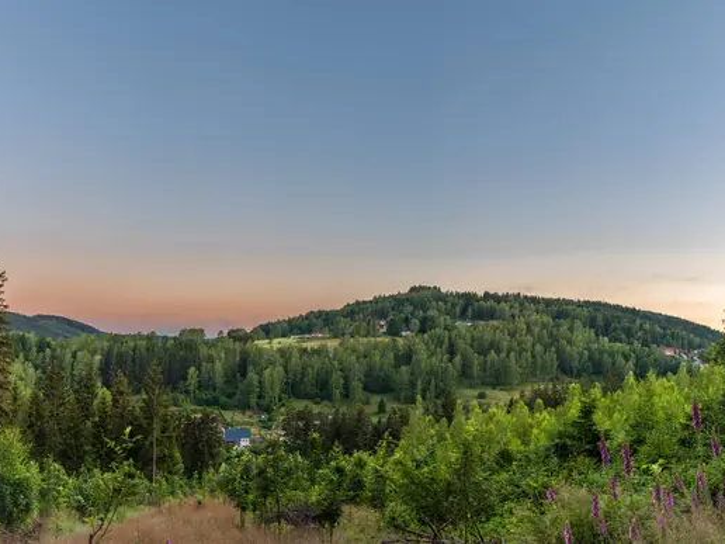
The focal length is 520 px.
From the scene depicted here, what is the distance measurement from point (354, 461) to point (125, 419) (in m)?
43.9

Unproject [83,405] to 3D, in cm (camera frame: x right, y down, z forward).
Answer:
(-3262, 1565, 6102)

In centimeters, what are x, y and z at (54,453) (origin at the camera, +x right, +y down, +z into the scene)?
(-3145, 1852, 5325)

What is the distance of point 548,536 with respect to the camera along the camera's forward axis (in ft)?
18.3

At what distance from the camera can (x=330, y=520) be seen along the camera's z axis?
1302cm

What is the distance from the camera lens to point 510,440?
111 feet

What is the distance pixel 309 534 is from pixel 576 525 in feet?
27.9

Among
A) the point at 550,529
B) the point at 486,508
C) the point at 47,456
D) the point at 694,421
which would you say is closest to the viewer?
the point at 694,421

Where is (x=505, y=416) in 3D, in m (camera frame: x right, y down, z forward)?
(15.11, 15.32, 54.37)

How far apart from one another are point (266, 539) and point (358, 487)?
4842 millimetres

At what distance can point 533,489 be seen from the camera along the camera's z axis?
1104cm

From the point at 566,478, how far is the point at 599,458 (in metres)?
5.78

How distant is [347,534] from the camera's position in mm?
12310

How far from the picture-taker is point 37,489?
826 inches

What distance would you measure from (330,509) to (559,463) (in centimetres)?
1008

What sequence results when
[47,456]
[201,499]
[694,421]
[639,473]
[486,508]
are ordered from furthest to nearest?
[47,456] > [201,499] > [639,473] > [486,508] > [694,421]

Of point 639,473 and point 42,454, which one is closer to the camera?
point 639,473

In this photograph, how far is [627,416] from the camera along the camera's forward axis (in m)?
24.2

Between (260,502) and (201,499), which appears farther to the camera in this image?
(201,499)

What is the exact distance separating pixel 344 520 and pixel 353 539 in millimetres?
2511

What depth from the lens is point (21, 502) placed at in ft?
65.6

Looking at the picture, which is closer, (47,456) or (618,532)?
(618,532)

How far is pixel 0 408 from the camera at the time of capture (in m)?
41.1
